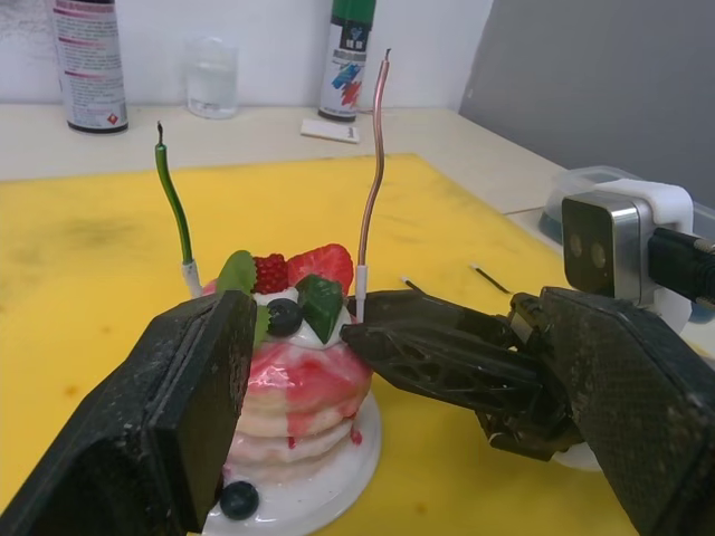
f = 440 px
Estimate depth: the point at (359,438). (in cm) 20.8 centimetres
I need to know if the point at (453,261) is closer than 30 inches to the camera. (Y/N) Y
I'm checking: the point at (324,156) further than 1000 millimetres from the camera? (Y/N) N
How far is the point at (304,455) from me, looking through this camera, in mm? 176 millimetres
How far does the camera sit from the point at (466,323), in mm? 192 millimetres
